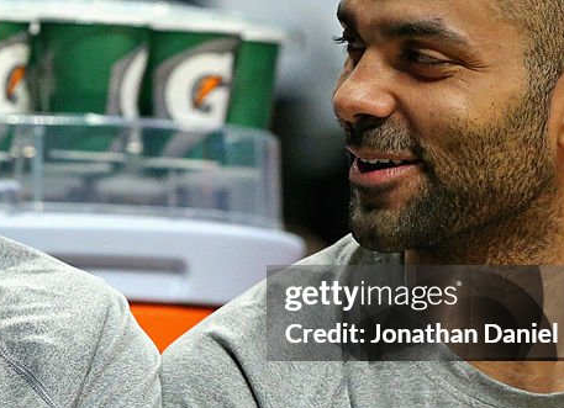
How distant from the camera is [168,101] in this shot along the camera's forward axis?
5071mm

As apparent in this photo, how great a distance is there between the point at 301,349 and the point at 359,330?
83 mm

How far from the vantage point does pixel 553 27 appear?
3889 mm

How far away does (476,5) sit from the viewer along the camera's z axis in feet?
12.5

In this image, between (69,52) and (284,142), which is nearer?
(69,52)

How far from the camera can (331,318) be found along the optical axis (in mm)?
3878

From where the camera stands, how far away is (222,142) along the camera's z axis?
518 centimetres

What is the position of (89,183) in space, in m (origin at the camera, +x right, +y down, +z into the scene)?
(-0.27, -0.03, 5.13)

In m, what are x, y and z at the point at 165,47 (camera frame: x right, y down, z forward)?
(-0.16, -0.22, 5.07)

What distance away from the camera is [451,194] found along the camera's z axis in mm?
3822

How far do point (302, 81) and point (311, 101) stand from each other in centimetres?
12

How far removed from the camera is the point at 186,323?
4786 mm

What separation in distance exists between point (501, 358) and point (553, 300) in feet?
0.40

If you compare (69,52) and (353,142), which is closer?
(353,142)

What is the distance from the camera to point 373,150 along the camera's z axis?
3.85 meters

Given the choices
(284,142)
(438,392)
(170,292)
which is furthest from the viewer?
(284,142)

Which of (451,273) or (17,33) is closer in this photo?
(451,273)

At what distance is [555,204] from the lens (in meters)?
3.94

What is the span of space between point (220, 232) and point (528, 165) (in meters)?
1.10

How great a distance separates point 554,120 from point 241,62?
133cm

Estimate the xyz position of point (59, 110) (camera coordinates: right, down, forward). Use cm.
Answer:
(-31, -13, 506)

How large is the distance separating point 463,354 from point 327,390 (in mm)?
165

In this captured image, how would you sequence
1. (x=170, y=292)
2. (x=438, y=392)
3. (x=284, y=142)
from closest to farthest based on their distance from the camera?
1. (x=438, y=392)
2. (x=170, y=292)
3. (x=284, y=142)
